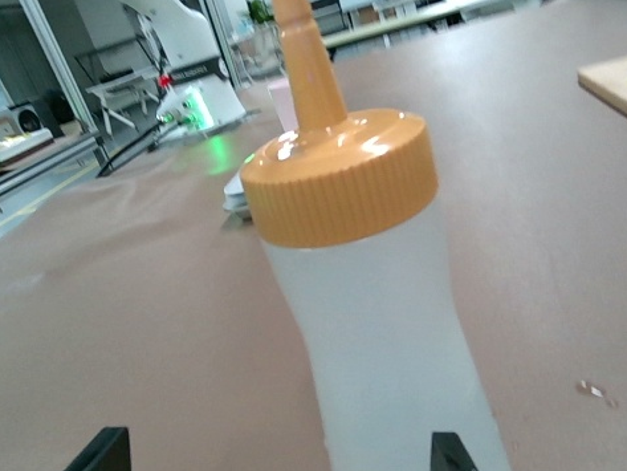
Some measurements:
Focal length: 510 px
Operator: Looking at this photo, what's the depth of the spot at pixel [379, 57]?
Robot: I'd estimate 144.4 cm.
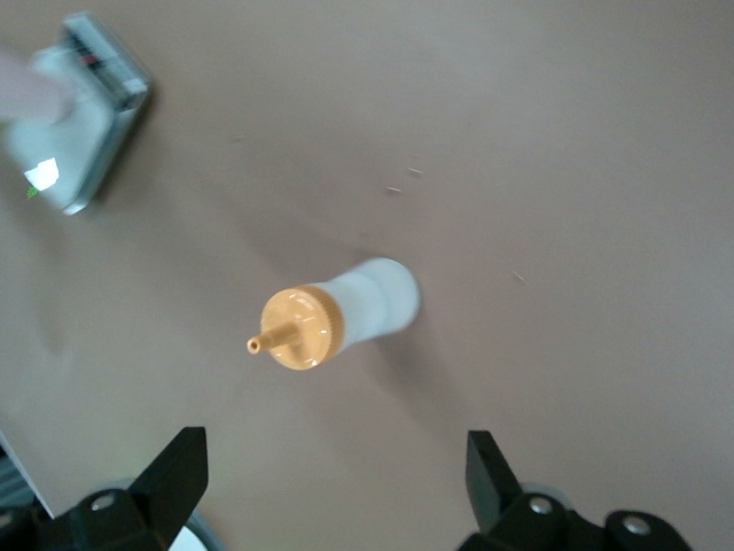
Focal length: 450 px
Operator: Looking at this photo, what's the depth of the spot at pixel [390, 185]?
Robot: I'd estimate 41.1 cm.
